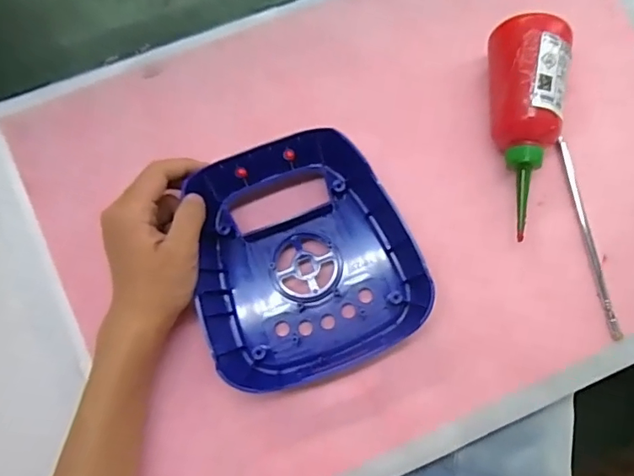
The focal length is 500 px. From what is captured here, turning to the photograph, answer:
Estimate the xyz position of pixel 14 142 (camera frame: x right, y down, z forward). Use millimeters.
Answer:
(-239, -74, 444)

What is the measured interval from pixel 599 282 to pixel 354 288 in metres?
0.208

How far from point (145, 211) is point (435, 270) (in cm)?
21.8

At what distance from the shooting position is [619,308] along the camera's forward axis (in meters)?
0.389

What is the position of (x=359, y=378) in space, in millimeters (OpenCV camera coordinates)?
(34, 109, 377)

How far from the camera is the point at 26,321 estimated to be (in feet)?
1.472

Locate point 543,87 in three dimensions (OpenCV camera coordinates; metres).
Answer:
(0.174, -0.115, 0.369)

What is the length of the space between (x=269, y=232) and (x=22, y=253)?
0.655 ft

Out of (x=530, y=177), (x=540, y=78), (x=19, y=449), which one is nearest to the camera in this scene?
(x=540, y=78)

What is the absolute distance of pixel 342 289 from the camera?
1.305ft

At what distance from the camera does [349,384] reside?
1.240ft

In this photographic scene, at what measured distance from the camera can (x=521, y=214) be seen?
1.266ft

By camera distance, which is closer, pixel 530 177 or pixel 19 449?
pixel 530 177

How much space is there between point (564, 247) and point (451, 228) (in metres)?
0.099

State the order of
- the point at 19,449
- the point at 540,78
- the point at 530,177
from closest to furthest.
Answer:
the point at 540,78
the point at 530,177
the point at 19,449

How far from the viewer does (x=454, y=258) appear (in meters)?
0.393

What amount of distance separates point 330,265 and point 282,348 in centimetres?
7.6

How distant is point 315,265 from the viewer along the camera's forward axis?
1.318 ft

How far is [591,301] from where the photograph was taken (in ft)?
1.274

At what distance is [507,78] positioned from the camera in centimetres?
38.2

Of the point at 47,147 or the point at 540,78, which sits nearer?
the point at 540,78

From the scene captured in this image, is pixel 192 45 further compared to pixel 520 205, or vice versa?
pixel 192 45

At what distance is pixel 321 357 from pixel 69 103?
0.955 feet
